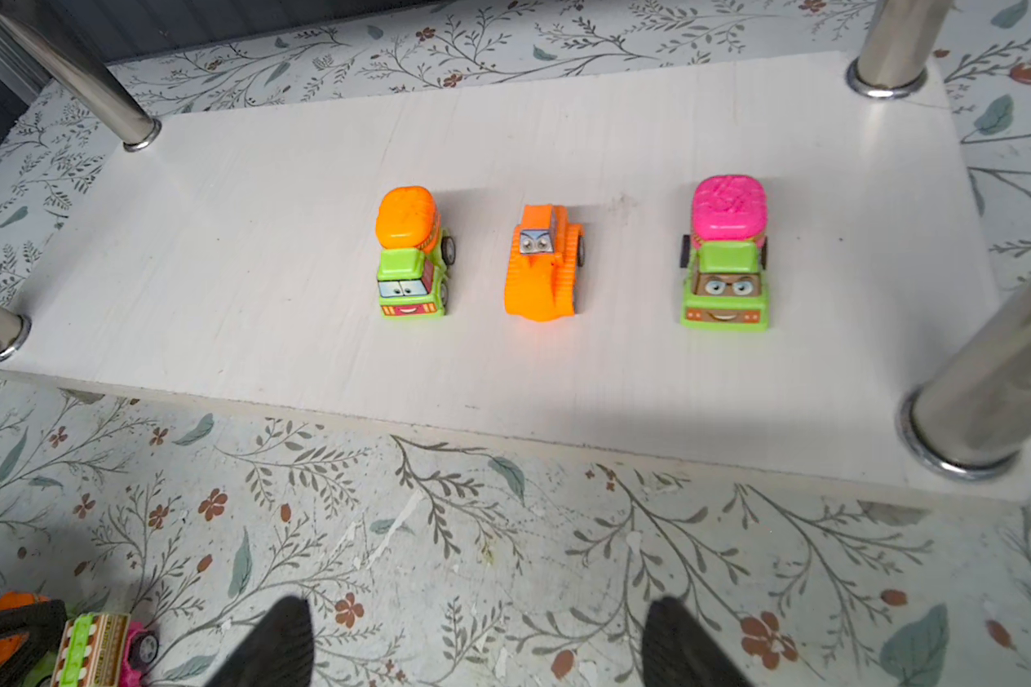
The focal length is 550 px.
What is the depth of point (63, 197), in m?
0.518
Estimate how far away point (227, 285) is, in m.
0.299
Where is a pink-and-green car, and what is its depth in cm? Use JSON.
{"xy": [727, 241], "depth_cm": 19.4}
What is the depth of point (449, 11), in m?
0.496
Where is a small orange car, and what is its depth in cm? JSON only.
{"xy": [546, 241], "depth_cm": 21.7}
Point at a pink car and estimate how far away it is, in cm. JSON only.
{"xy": [107, 659], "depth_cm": 25.3}
